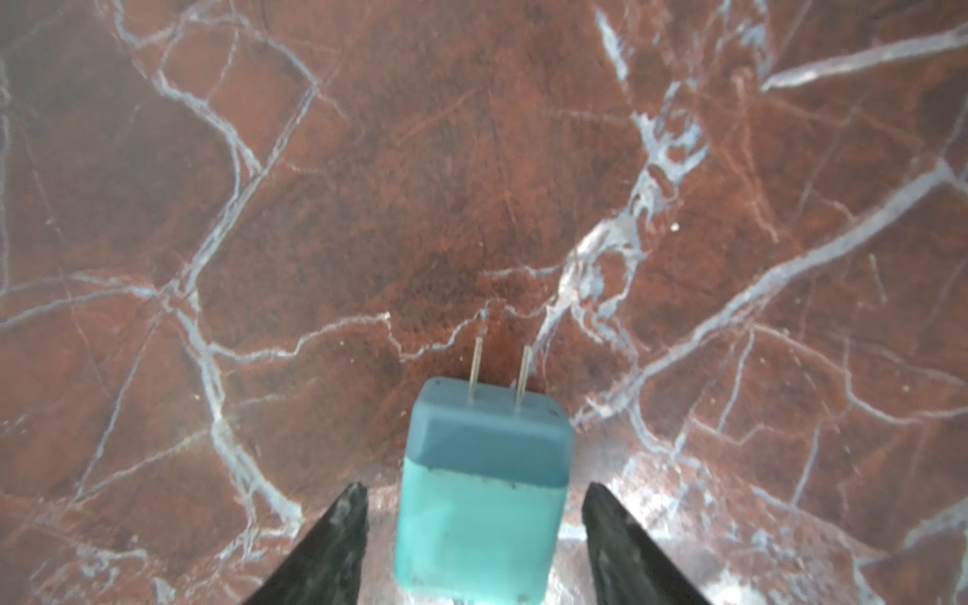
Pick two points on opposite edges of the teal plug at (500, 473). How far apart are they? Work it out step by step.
Real size ≈ 4.0 cm
Edge pixels: (404, 458), (567, 485)
Size in pixels = √((567 − 404)² + (485 − 458)²) = 165 px
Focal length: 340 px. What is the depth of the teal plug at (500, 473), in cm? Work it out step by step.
Depth = focal length × real size ÷ size in pixels = 340 × 4.0 ÷ 165 = 8.2 cm
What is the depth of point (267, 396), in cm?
11.0
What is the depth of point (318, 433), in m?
0.11
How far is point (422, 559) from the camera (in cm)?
8.6
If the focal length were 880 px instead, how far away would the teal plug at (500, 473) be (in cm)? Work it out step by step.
Depth = focal length × real size ÷ size in pixels = 880 × 4.0 ÷ 165 = 21.3 cm
